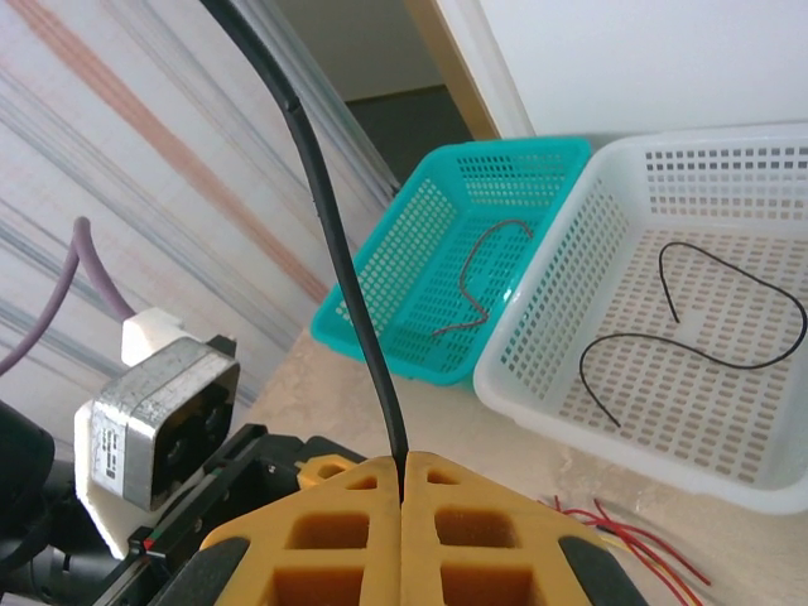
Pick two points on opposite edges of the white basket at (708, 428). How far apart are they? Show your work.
Actual span: about 26.4 cm
Opposite edges: (501, 319), (799, 319)
Span in the image = 799 - 501 = 298 px
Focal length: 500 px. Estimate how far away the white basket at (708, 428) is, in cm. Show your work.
Distance from the camera = focal length * actual span / span in the image = 500 * 26.4 / 298 = 44.3 cm
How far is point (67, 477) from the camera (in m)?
0.217
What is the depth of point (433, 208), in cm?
75.7
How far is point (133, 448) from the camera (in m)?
0.156
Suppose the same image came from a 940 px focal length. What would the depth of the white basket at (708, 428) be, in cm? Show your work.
Distance from the camera = focal length * actual span / span in the image = 940 * 26.4 / 298 = 83.3 cm
